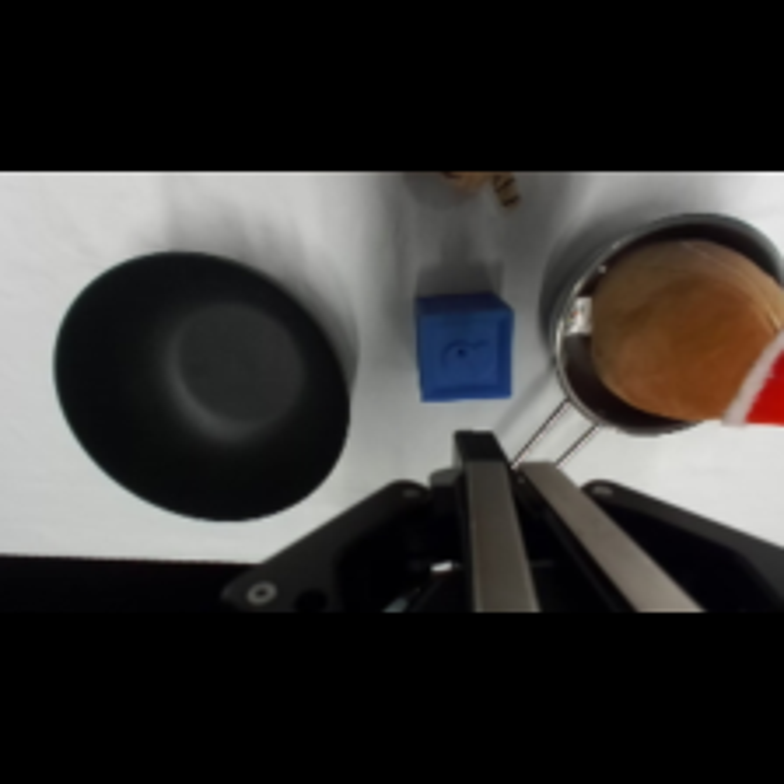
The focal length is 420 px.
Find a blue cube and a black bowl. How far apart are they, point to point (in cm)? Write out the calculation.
Blue cube: pixel (463, 344), depth: about 25.5 cm
Black bowl: pixel (194, 383), depth: about 31.6 cm
Gap across the image: about 19.2 cm
Depth gap = 31.6 - 25.5 = 6.1 cm
Straight-line distance = sqrt(gap across the image^2 + depth gap^2) = sqrt(19.2^2 + 6.1^2) = 20.1 cm
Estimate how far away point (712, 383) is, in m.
0.222
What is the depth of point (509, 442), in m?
0.336
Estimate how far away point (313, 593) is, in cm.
8.0
